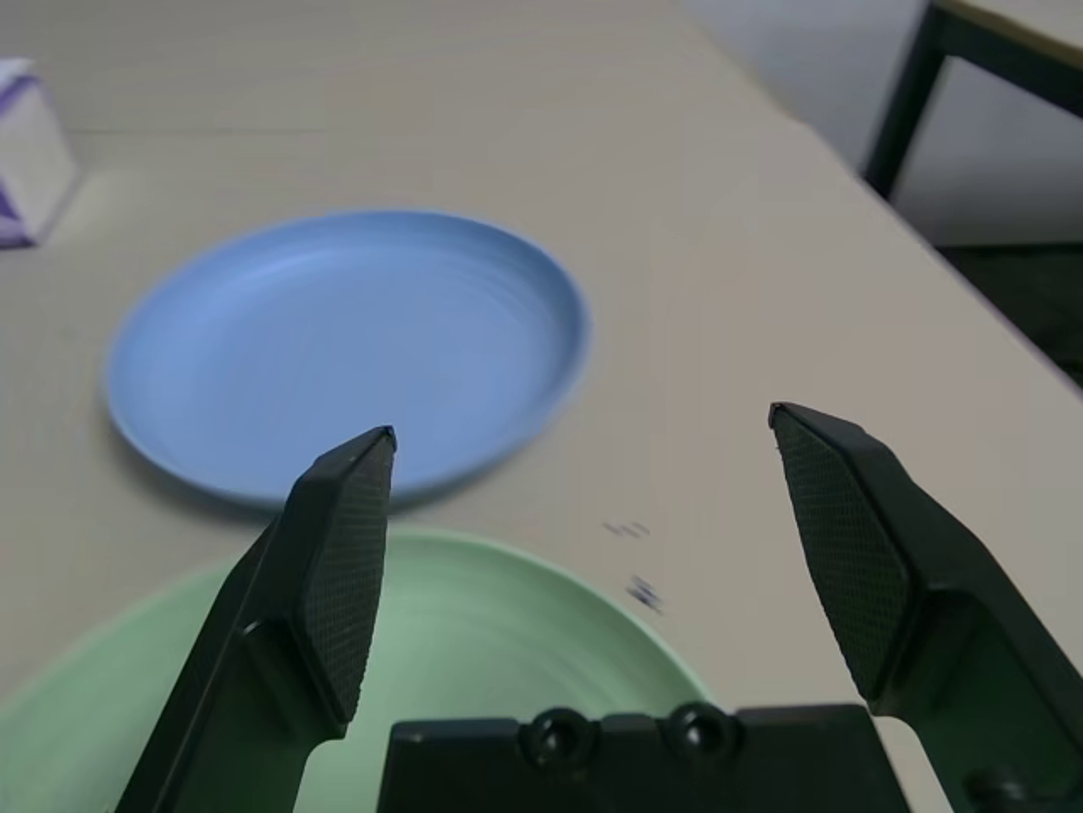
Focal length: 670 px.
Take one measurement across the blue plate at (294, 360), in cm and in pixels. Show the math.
Actual size ≈ 18.9 cm
Opposite edges: (108, 370), (583, 347)
Size in the image = sqrt((583 - 108)^2 + (370 - 347)^2) = 476 px
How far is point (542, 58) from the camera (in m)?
0.645
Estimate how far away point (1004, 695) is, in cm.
6.9
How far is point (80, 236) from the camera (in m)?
0.376
